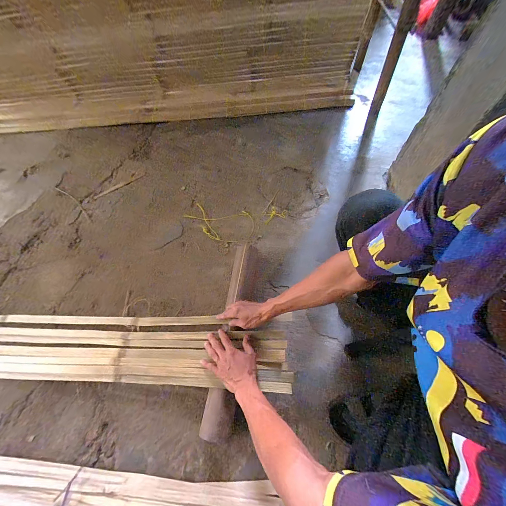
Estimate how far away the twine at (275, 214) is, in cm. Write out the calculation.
Endpoints: (264, 220), (287, 213)
Physical size ≈ 8.4 cm
Size in pixels = √((287 - 264)² + (220 - 213)²) = 24 px
Focal length ≈ 220 px
Distance = focal length × physical size / size in pixels = 220 × 8.4 / 24 = 77.0 cm
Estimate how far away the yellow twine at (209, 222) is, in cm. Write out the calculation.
Endpoints: (183, 217), (254, 228)
Physical size ≈ 25.6 cm
Size in pixels = √((254 - 183)² + (228 - 217)²) = 72 px
Distance = focal length × physical size / size in pixels = 220 × 25.6 / 72 = 78.2 cm
